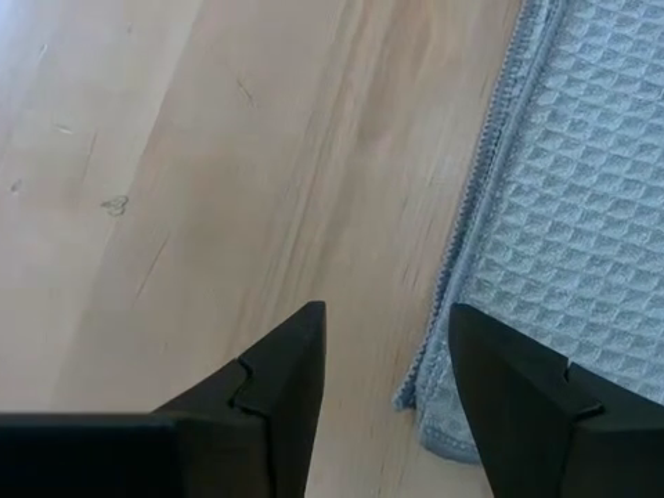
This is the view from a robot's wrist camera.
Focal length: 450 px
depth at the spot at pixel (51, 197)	5.9 inches
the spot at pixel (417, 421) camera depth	5.3 inches
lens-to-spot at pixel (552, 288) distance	5.4 inches
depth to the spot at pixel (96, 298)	5.7 inches
